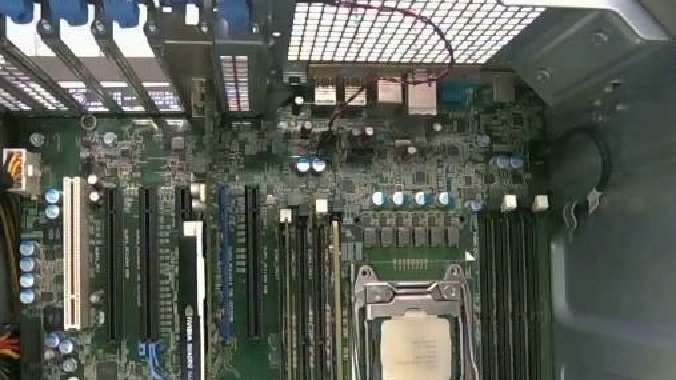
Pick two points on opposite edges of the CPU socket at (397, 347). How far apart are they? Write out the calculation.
Physical size ≈ 7.6 cm
Endpoints: (351, 348), (473, 347)
Size in pixels = √((473 - 351)² + (348 - 347)²) = 122 px
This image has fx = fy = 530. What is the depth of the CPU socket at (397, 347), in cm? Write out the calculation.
Distance = focal length × physical size / size in pixels = 530 × 7.6 / 122 = 33.0 cm
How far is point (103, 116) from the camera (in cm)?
31.3
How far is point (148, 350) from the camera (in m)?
0.297
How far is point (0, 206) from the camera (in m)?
0.287
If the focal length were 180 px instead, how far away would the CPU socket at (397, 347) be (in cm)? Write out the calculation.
Distance = focal length × physical size / size in pixels = 180 × 7.6 / 122 = 11.2 cm
